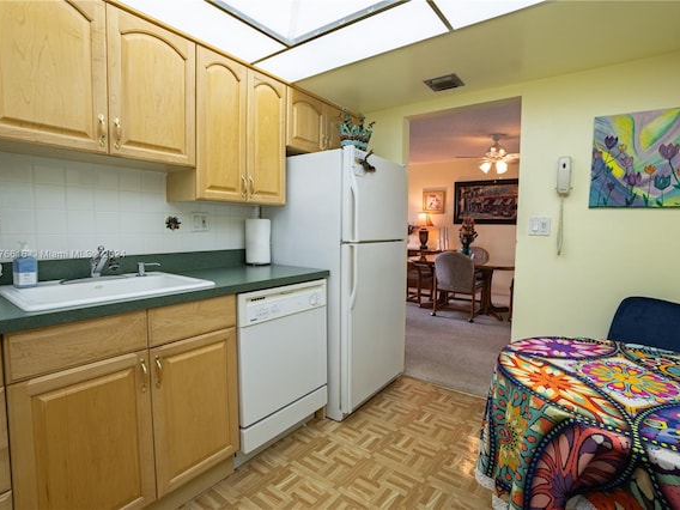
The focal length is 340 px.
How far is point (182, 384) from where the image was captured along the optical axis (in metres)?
1.42

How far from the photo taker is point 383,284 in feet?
7.64

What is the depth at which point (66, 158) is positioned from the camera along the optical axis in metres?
1.60

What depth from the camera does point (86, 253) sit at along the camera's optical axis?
5.54 feet

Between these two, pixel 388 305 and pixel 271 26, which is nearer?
pixel 271 26

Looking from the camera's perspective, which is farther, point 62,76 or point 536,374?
point 62,76

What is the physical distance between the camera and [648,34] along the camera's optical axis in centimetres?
158

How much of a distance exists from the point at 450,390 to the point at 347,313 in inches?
42.6

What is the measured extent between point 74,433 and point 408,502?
1.29 m

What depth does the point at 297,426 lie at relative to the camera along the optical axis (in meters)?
2.03

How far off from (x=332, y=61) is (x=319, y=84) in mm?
319

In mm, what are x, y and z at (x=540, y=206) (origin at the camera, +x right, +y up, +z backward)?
(1289, 310, -2146)

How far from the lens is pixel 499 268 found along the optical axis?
4.26m

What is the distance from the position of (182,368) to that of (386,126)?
2.26m

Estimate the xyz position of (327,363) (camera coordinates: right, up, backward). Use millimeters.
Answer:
(-71, -663, -2109)

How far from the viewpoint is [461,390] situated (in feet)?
8.05

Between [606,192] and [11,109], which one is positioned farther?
[606,192]

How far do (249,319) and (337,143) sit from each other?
156cm

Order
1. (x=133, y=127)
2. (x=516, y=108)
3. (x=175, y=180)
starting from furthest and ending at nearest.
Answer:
(x=516, y=108) > (x=175, y=180) > (x=133, y=127)

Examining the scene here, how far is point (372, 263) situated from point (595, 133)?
151 centimetres

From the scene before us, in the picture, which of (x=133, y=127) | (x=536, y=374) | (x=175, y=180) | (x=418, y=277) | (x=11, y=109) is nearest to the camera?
(x=536, y=374)

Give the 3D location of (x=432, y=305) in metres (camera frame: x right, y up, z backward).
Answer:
(1.35, -0.73, -4.89)

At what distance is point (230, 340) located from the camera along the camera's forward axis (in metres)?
1.58
